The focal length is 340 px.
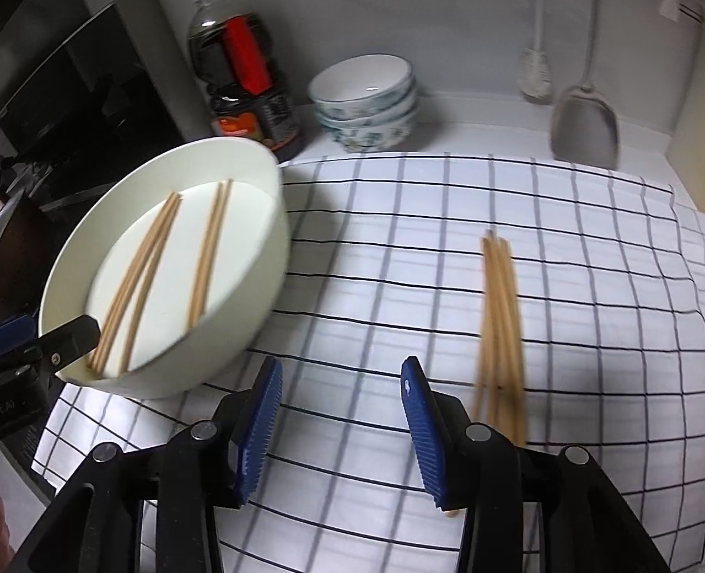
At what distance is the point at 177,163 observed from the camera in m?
0.356

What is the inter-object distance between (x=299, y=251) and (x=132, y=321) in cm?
18.1

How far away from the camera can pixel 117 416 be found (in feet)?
0.820

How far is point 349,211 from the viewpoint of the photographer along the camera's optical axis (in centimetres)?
34.0

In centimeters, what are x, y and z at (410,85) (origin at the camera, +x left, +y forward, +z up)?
(-6.4, 31.4, 21.4)

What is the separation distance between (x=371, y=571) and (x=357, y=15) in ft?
1.770

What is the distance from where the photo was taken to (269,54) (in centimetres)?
32.3

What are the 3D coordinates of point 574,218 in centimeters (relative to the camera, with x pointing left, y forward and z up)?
(-22.5, 28.7, 6.9)

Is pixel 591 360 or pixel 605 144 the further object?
pixel 605 144

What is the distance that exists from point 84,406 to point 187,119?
0.409 m

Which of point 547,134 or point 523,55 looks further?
point 547,134

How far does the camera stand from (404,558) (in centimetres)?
16.6

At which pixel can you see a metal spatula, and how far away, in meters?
(584,126), 0.279 meters

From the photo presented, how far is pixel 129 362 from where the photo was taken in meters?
0.255

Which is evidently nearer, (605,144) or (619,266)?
(619,266)

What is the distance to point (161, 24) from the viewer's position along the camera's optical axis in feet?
1.032

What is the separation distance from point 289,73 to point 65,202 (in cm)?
60.7

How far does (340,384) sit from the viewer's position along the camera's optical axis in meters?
0.245
